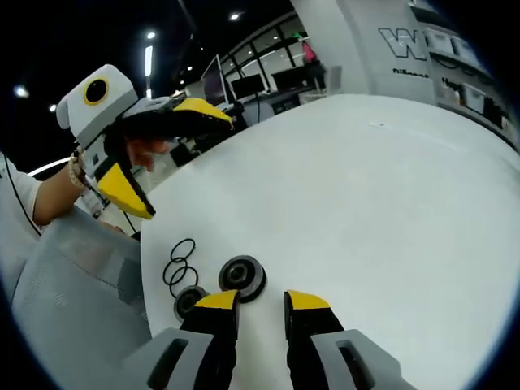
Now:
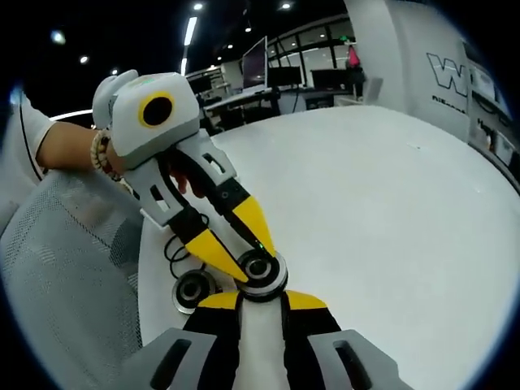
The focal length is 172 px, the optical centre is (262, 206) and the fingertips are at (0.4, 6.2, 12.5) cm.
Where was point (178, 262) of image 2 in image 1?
[175, 284]
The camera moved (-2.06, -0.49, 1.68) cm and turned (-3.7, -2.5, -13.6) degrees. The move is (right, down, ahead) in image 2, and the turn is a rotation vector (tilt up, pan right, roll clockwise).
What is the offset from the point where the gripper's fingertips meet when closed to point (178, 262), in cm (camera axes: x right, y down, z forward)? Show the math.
Same point in image 1: (175, 284)
Lens distortion: too large to triangulate
Estimated depth: about 16.3 cm
Right of the camera: about -9.0 cm
Down from the camera: about 6.0 cm
From the fingertips = (right, down, depth) - fingertips = (-9.0, 6.0, 16.3) - (0.4, 6.2, 12.5) = (-9.4, -0.2, 3.8) cm
Would the fingertips close on that exact spot? no
